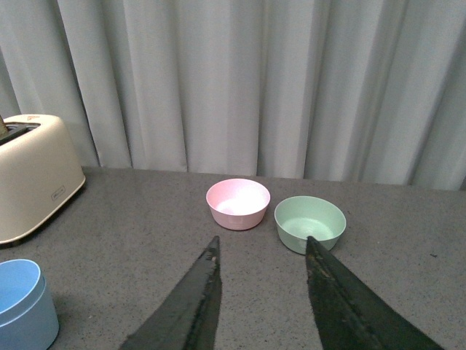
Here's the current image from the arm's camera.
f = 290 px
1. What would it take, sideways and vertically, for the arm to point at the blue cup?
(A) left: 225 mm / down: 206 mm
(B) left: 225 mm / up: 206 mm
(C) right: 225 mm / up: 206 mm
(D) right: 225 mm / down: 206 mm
A
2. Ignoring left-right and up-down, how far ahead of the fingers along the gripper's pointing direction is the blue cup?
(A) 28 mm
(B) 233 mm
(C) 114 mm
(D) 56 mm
C
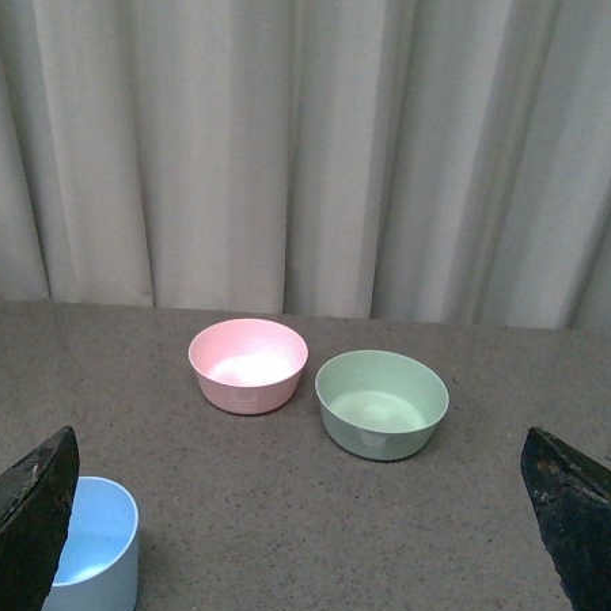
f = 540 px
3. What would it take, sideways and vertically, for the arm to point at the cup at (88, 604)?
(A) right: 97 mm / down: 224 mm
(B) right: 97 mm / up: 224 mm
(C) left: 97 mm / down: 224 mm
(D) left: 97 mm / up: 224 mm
C
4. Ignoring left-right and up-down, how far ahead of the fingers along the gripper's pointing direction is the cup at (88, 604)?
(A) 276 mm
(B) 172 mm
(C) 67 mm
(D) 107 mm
D
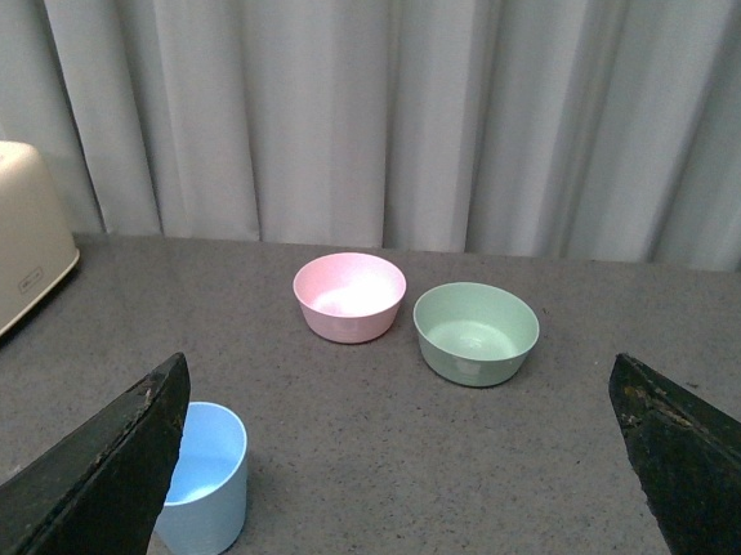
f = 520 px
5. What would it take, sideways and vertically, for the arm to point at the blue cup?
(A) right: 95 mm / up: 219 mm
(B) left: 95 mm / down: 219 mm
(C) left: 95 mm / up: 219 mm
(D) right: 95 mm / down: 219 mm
B
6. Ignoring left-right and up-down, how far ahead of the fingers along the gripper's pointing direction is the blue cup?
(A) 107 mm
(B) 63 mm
A
